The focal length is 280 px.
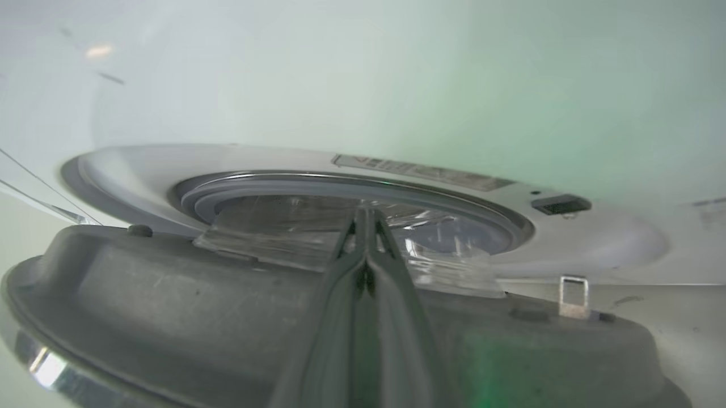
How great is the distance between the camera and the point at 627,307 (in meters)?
0.447

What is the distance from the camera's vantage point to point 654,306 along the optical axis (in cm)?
42.1
